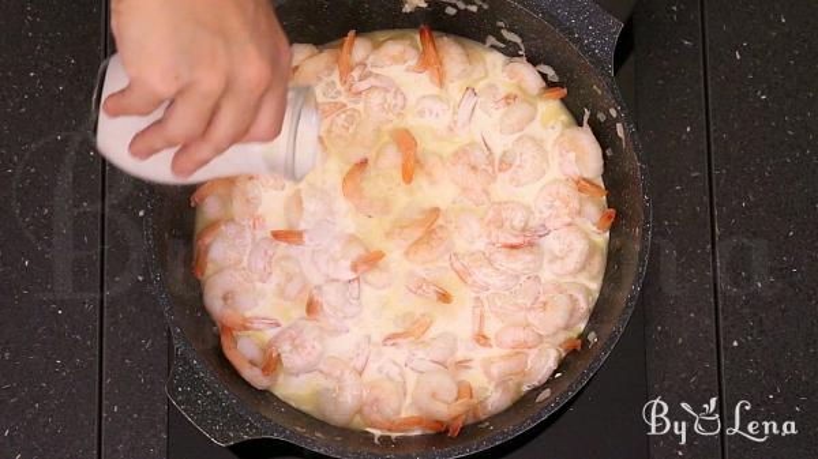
A string stretched from the cooked shrimp seen at (481, 273) to the orange shrimp tail seen at (430, 56) would measure 12.3 centimetres.
The camera is separated from the pan handle seen at (207, 402) by 82.2 centimetres.
The point at (717, 108) and the pan handle seen at (207, 402) sit about 34.6 centimetres from each other.
From the point at (800, 121) to the point at (30, 190) it is 45.8 centimetres.
The estimated depth of the orange shrimp tail seen at (430, 56) from the camera is 84.1 centimetres.
